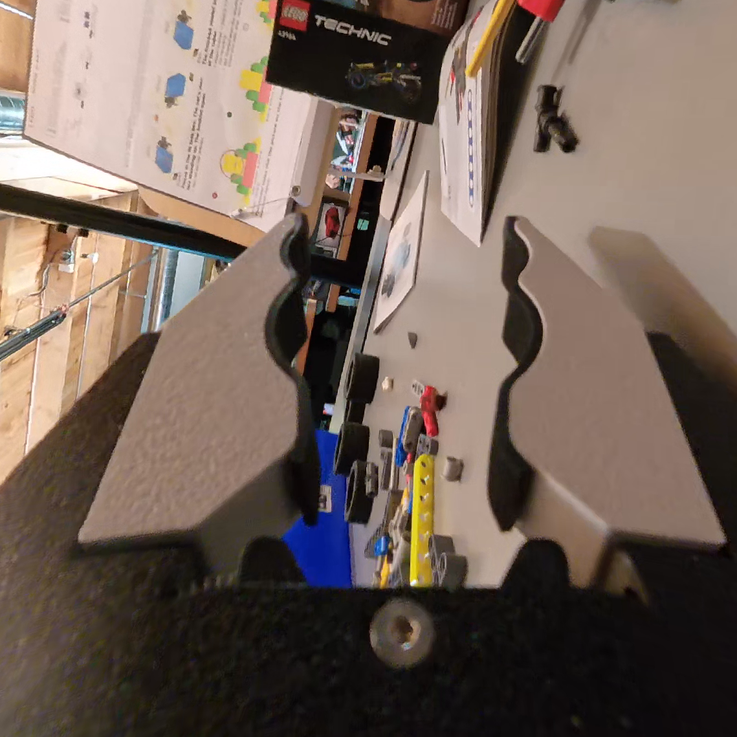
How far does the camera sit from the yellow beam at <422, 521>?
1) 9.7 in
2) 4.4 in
1)
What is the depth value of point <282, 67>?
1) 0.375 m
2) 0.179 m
1)
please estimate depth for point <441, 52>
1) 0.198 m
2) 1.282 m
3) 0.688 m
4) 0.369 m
4)
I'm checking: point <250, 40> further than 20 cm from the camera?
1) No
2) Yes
2)
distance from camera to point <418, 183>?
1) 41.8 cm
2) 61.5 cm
1)
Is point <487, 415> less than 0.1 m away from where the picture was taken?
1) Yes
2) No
2)
